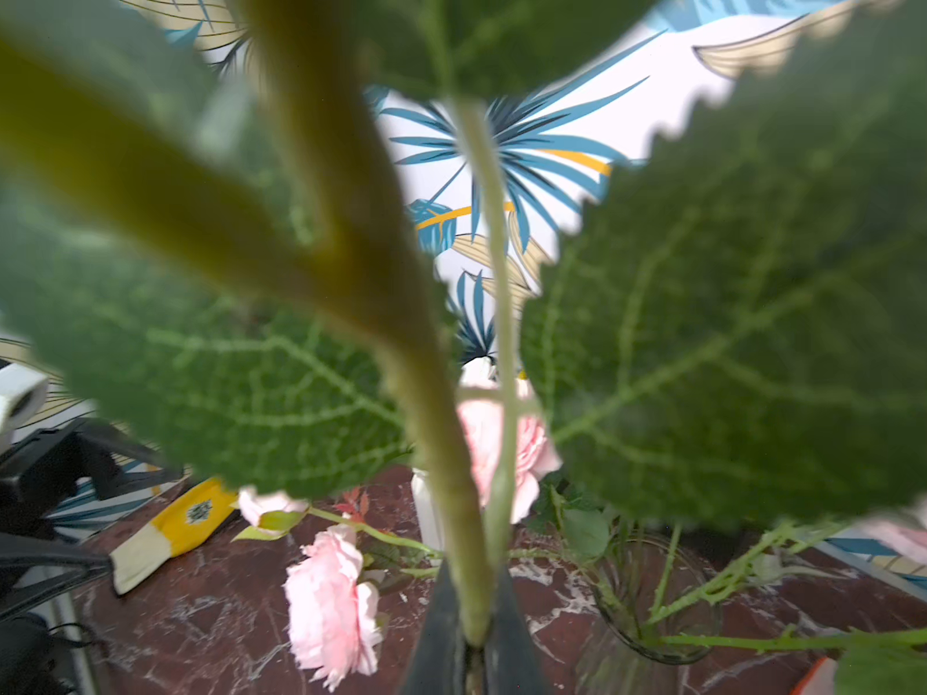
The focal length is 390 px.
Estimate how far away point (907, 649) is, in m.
0.175
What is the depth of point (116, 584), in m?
0.560
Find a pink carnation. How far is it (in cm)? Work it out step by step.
Location: (335, 633)
Opposite edges: (289, 613), (376, 603)
Apparent span = sqrt((376 - 289)^2 + (613 - 603)^2) = 88 px
Physical span: about 4.5 cm
Depth = focal length * physical span / apparent span = 390 * 4.5 / 88 = 19.9 cm
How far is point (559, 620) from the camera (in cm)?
49.9
